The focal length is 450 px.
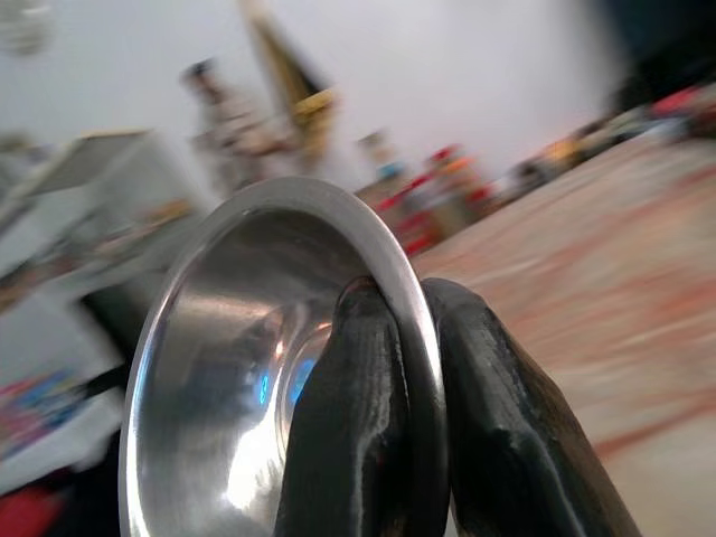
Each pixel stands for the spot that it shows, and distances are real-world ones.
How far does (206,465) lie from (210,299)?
0.056 metres

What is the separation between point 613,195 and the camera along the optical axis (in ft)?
2.682

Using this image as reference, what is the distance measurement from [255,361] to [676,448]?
0.263 meters

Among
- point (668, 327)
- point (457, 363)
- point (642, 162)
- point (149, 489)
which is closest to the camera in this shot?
point (457, 363)

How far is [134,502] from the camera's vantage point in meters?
0.138

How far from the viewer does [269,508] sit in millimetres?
148

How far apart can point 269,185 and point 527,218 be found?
2.808 feet

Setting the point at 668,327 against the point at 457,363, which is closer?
the point at 457,363

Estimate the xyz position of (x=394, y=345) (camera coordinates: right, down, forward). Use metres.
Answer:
(0.006, 0.012, 0.069)

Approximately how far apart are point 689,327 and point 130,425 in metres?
0.398

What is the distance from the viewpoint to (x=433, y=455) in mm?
66

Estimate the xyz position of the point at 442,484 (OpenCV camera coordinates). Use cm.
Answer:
(1.3, 3.2, 6.5)

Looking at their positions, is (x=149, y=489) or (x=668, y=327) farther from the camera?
(x=668, y=327)

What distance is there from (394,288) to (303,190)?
0.135 feet

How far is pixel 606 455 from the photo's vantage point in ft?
0.951

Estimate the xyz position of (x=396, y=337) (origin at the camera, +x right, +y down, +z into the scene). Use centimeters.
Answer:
(0.7, 1.1, 7.2)

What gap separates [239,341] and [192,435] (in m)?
0.035

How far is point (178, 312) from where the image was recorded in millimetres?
151

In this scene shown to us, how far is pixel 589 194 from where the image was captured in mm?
861

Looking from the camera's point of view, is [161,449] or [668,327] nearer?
[161,449]

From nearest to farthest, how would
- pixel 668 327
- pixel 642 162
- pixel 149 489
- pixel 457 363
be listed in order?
pixel 457 363
pixel 149 489
pixel 668 327
pixel 642 162

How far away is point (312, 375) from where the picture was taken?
6.8cm

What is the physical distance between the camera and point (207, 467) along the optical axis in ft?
0.492
